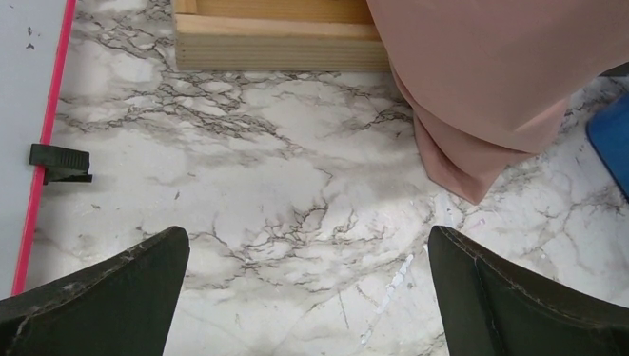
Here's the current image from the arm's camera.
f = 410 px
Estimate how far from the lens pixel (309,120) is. 0.371 meters
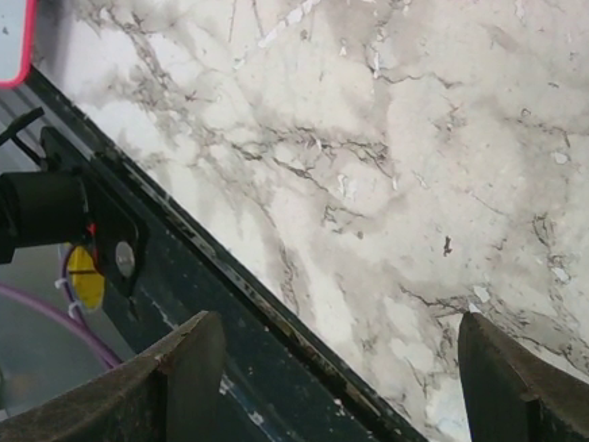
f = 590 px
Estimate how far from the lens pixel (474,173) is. 0.245 meters
